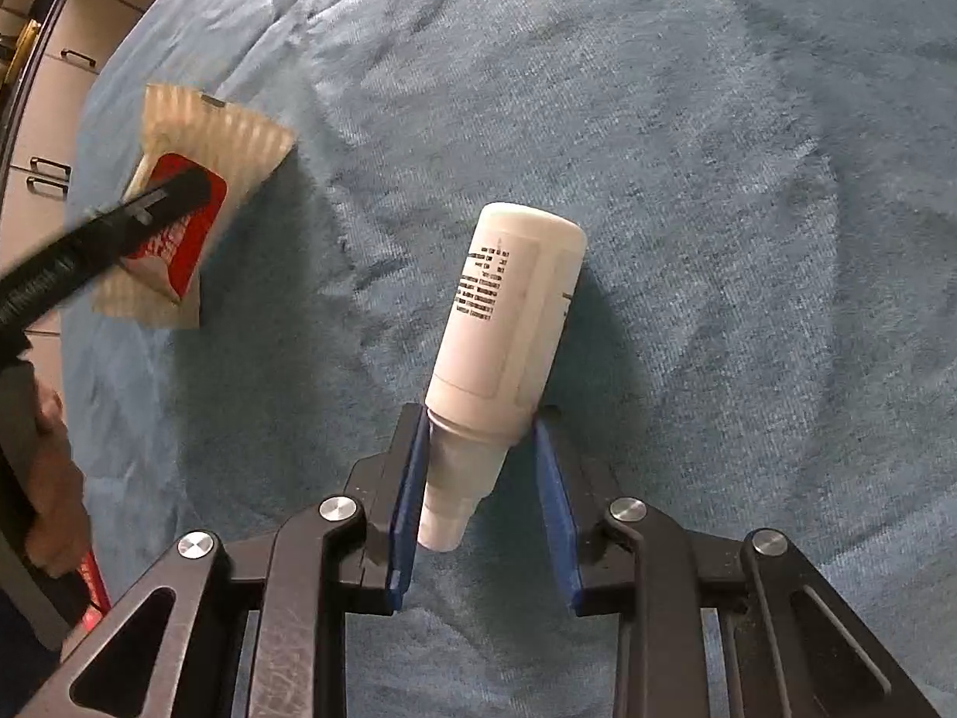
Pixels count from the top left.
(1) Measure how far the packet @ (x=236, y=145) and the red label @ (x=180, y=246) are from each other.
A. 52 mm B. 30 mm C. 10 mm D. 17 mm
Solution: A. 52 mm
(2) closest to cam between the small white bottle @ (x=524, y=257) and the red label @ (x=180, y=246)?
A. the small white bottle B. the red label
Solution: A. the small white bottle
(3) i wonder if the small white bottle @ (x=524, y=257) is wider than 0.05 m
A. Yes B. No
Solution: B. No
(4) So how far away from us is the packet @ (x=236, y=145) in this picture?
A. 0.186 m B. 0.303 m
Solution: A. 0.186 m
